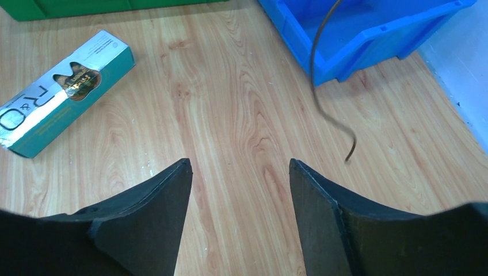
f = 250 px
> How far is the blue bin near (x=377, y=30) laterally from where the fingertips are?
right 17.1 cm
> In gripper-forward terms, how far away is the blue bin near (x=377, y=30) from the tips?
21.1 cm
